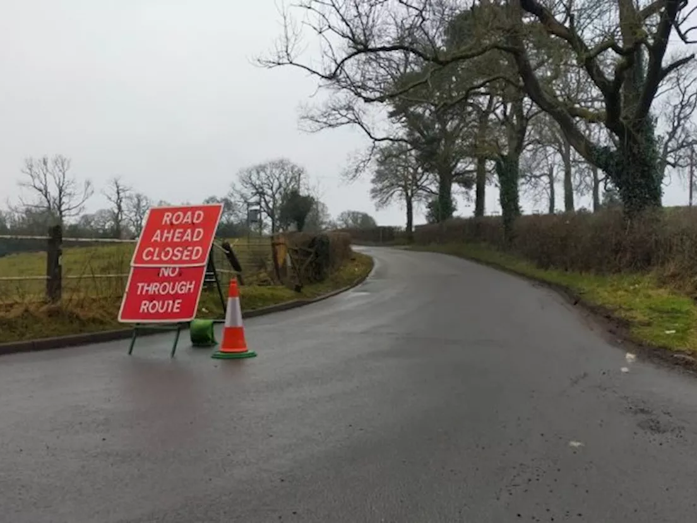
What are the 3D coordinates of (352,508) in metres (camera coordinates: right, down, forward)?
(0.02, 1.53, 4.07)

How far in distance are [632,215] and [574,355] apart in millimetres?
11789

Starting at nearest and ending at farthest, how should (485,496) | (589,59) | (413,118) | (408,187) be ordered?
(485,496), (589,59), (413,118), (408,187)

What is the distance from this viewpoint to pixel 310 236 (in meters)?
22.4

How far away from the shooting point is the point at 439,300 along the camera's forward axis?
57.1ft

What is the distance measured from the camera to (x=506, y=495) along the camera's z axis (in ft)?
14.2

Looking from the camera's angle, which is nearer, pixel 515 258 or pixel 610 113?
pixel 610 113

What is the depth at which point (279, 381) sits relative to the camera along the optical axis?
7787 millimetres

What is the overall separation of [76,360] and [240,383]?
119 inches

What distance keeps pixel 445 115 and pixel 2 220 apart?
21.2 metres

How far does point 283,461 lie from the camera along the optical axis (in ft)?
16.2

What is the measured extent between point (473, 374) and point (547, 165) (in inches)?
2446

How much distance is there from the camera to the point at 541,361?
911 centimetres

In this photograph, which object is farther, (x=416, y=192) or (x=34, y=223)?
(x=416, y=192)

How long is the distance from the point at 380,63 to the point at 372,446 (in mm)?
21305

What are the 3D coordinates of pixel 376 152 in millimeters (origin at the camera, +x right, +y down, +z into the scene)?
(1874, -7291, 44048)

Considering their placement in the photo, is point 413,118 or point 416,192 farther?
point 416,192

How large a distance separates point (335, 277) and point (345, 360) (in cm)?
1521

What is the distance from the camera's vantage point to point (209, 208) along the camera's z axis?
34.9 feet

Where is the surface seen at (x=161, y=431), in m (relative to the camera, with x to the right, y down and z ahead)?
(-1.62, 1.48, 5.67)

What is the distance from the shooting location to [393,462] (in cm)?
493

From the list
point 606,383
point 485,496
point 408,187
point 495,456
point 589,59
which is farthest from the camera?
point 408,187

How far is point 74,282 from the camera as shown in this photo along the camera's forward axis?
39.9 ft
